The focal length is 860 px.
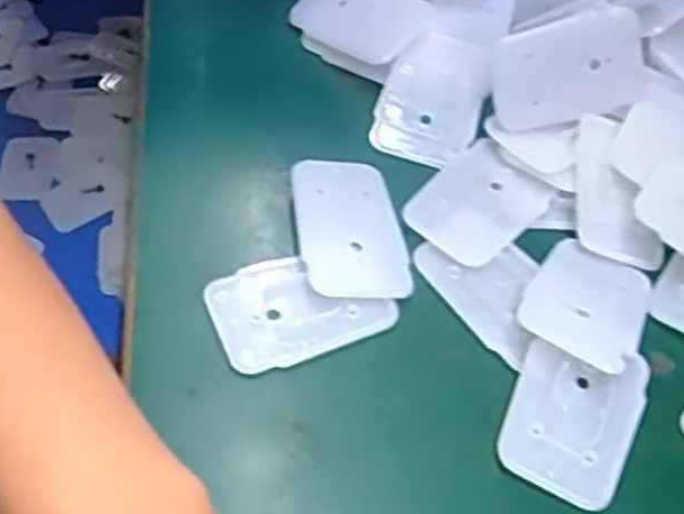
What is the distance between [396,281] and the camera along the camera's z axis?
345 mm

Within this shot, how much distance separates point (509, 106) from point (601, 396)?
5.53 inches

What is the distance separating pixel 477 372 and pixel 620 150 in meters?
0.129

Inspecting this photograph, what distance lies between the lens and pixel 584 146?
0.391 m

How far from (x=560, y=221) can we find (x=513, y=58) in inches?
2.97

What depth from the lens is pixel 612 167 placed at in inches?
15.02

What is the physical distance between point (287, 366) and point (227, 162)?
20.2 centimetres

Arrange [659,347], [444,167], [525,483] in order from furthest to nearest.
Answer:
[444,167]
[659,347]
[525,483]

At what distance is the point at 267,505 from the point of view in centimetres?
29.1

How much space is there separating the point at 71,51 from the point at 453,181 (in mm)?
532

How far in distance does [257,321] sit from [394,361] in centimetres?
5.4

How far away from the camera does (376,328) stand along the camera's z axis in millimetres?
336

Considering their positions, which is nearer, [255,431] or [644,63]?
[255,431]

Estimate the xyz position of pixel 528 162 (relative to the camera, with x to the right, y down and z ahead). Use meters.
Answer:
(0.083, -0.042, 0.388)

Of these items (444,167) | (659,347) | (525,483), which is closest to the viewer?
(525,483)

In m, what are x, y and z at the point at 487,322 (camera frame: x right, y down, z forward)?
(0.057, 0.026, 0.344)

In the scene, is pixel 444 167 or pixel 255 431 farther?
pixel 444 167

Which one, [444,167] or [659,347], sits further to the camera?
[444,167]

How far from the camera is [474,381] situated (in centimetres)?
32.5

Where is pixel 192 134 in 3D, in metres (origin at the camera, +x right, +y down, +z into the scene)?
(-0.085, -0.070, 0.486)

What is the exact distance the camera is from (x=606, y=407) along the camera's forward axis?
0.321 metres

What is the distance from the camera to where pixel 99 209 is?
27.74 inches

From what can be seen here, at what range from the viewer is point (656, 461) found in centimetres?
31.6
